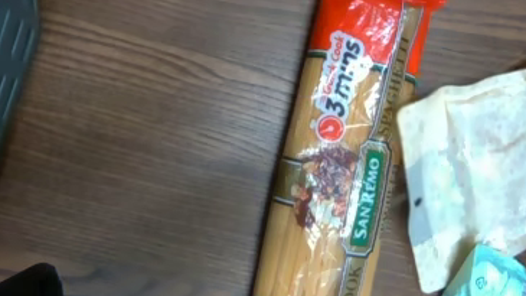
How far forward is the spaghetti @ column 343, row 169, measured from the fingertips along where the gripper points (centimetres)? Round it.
20 cm
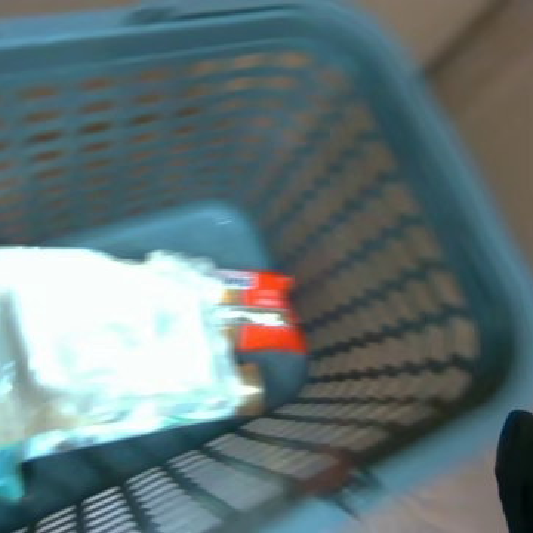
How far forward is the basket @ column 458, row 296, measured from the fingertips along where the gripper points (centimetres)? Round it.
21 cm
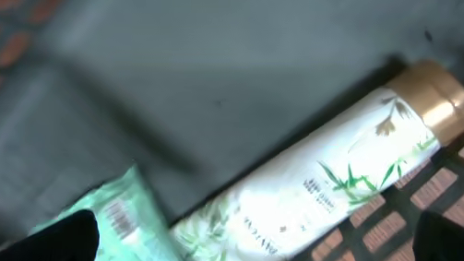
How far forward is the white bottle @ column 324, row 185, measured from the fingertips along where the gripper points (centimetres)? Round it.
8 cm
